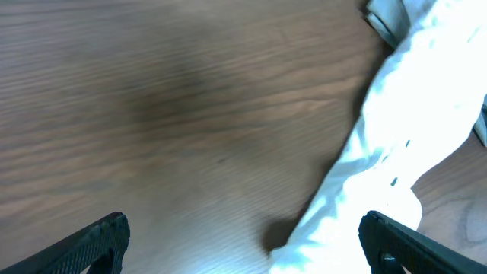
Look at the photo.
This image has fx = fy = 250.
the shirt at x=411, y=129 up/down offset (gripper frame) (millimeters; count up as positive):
-49
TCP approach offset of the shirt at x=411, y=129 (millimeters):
198
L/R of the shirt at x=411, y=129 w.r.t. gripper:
right
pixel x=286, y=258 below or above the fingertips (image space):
below
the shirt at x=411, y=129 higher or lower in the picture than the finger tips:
higher
